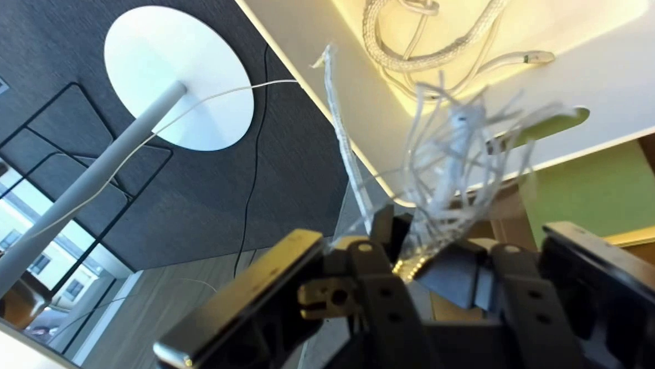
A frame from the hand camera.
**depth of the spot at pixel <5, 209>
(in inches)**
Looks like 83.2 in.

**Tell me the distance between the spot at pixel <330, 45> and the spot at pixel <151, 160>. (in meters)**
Around 1.602 m, point to point.

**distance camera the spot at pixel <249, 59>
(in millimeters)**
Close to 1354 mm.

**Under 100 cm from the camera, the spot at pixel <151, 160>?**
no

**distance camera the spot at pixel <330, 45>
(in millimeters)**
About 401 mm from the camera.

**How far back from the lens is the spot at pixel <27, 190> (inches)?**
I'd estimate 82.6 in.

